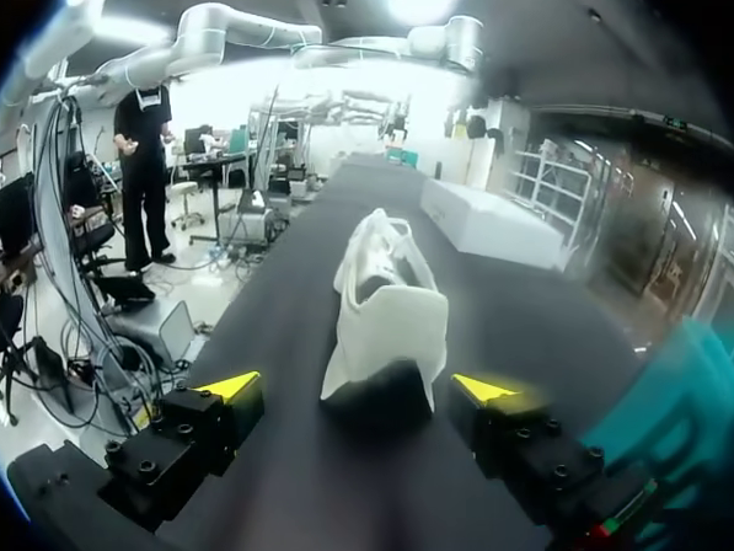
How do the shoe at (385, 314) and pixel (471, 330) compare, which is closer to the camera? The shoe at (385, 314).
Camera-to-pixel (189, 271) range? 1627 mm.
Could you figure out which of pixel (467, 223) and pixel (172, 386) is farther away? Pixel (172, 386).
quick q: pixel (378, 341) farther from cam than pixel (266, 236)? No.
what is distance of pixel (338, 89) to the camera 1332 mm.
Measure the straight-line distance from pixel (467, 223) to the shoe at (385, 314). 429 mm.
